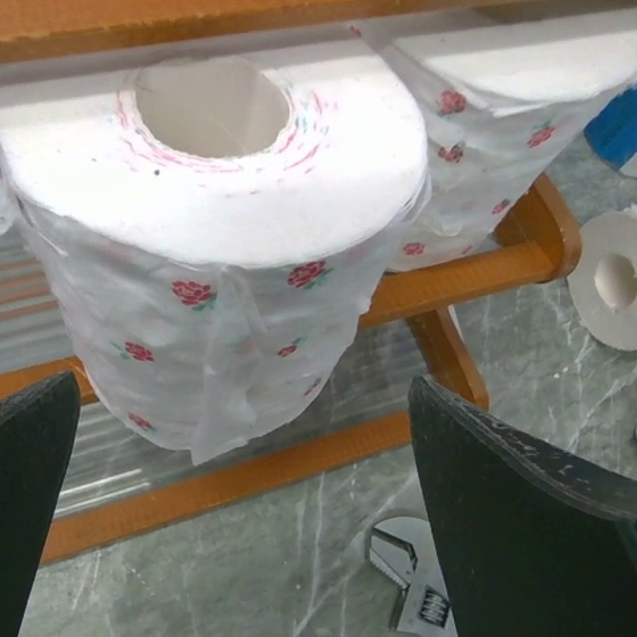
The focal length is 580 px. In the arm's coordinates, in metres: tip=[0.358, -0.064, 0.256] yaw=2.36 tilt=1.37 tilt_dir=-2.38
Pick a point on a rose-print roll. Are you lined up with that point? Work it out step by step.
Rose-print roll: pixel (202, 169)
Spot straight below the gripper: (227, 438)
Error right in the picture ≈ -0.015 m
Error up in the picture ≈ 0.043 m
Picture right, in the arm's axes = (cos(yaw), sin(yaw)) = (cos(2.36), sin(2.36)) = (-0.710, 0.704)
Picture up, in the arm's axes = (-sin(yaw), cos(yaw)) = (-0.704, -0.710)
Move = error right · picture right + error up · picture up = -0.015 · (-0.710, 0.704) + 0.043 · (-0.704, -0.710) = (-0.020, -0.041) m
New position = tip + move = (0.358, -0.064) + (-0.020, -0.041) = (0.338, -0.105) m
Length of the move = √((-0.020)² + (-0.041)²) = 0.046 m
Lined up (within 0.02 m)? 0.046 ≥ 0.02, so no
